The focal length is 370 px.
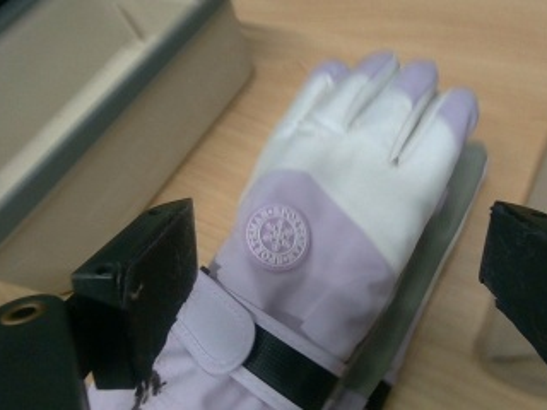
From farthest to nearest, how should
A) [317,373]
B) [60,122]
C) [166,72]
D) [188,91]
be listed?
1. [60,122]
2. [188,91]
3. [166,72]
4. [317,373]

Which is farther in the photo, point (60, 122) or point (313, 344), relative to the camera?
point (60, 122)

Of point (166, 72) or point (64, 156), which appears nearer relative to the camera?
point (64, 156)

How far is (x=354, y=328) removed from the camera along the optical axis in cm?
14.4

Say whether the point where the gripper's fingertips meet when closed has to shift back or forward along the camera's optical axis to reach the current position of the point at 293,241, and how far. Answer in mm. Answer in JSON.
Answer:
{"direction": "forward", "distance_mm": 47}

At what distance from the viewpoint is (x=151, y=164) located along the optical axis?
0.27 metres

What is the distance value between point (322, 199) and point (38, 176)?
154 mm

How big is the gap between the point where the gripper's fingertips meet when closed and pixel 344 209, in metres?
0.05

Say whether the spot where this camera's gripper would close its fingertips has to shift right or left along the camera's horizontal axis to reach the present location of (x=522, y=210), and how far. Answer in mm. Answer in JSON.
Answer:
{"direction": "right", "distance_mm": 41}

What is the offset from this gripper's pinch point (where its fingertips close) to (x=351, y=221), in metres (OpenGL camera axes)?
(0.016, 0.002, -0.045)

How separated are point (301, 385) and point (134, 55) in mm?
381

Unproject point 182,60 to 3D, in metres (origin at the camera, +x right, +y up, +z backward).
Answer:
(-0.061, 0.097, -0.254)

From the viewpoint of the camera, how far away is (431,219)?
196mm

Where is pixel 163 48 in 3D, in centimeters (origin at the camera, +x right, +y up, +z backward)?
(-6.8, 9.8, -23.7)

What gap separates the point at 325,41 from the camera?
32.7cm

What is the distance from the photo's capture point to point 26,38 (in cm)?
34.1

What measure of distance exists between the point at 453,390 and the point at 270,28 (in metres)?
0.33

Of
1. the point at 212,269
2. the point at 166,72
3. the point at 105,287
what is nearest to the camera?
the point at 105,287

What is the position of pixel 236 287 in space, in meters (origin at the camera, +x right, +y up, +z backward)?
(-0.015, -0.035, -0.156)

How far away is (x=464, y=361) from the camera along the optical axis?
0.580 feet

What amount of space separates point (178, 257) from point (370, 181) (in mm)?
102

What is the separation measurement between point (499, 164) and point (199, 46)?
21.4 cm

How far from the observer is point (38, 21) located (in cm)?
34.3

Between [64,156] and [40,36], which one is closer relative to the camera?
[64,156]

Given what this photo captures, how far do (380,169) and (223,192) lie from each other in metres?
0.14

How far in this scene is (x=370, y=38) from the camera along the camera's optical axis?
31.3 cm

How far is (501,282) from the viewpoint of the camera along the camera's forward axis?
8.5cm
